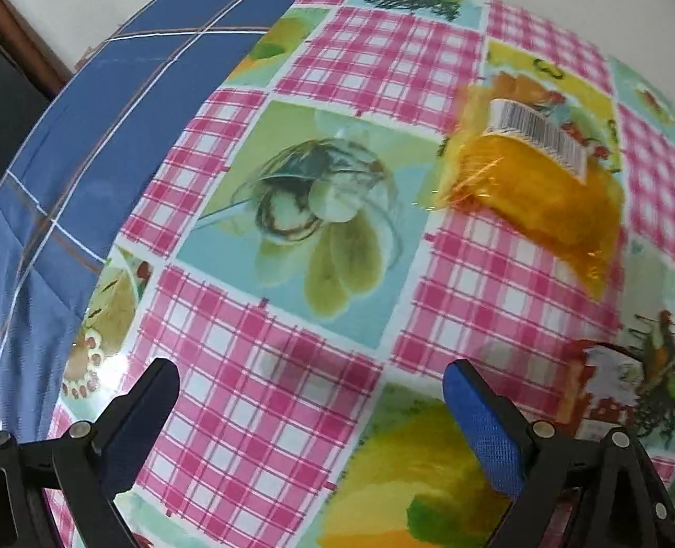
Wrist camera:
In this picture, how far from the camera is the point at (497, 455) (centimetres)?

approx. 7.1cm

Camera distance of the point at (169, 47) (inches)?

approx. 8.8in

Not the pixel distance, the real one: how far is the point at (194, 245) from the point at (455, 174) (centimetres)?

approx. 13.2cm

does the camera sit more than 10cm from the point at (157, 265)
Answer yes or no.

yes

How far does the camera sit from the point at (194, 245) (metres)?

approx. 0.158m

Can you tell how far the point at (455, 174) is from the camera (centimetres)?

approx. 12.5cm

